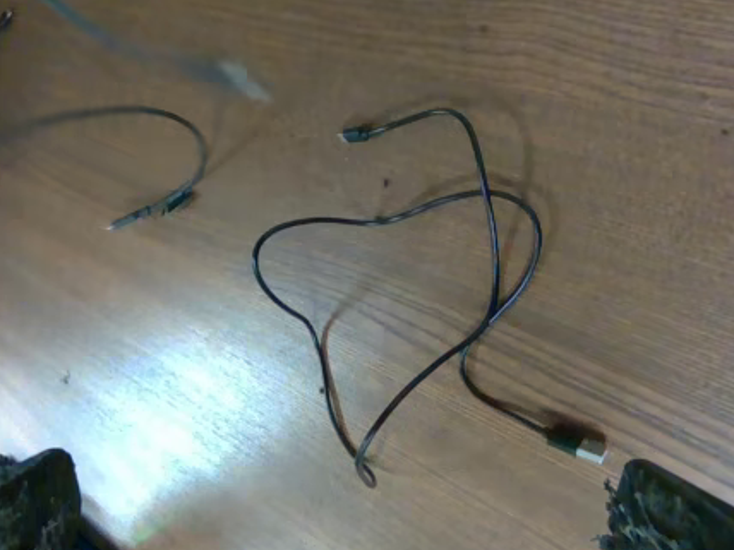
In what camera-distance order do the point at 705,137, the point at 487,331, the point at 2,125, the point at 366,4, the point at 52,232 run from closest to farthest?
the point at 705,137 < the point at 487,331 < the point at 366,4 < the point at 52,232 < the point at 2,125

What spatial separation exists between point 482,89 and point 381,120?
67mm

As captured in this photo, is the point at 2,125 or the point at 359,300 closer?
the point at 359,300

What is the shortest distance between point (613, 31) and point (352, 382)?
255 millimetres

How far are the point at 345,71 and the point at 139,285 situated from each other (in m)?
0.261

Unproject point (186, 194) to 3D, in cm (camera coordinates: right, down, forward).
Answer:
(-14.8, -6.6, 45.1)

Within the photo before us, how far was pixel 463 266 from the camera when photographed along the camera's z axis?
1.091 feet

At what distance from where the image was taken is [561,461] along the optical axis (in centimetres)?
30.8

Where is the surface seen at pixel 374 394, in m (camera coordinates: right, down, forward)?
(0.005, 0.079, 0.367)

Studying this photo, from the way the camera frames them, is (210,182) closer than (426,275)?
No

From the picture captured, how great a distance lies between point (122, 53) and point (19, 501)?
49.7 cm

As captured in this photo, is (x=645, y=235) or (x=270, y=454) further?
(x=270, y=454)

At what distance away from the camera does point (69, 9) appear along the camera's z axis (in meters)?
0.524

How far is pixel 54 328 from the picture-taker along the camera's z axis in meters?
0.556

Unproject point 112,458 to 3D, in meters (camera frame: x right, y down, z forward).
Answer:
(-0.240, 0.173, 0.514)

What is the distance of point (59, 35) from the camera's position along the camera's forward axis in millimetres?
534

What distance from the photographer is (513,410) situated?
0.321 metres

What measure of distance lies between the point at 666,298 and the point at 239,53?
1.090 ft

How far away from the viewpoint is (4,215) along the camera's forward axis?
1.954 ft

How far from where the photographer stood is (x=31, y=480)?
0.260 ft

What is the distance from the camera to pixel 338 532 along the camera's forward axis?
0.386m

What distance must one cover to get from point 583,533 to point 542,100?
23.8cm

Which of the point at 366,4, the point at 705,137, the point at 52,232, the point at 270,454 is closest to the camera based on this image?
the point at 705,137
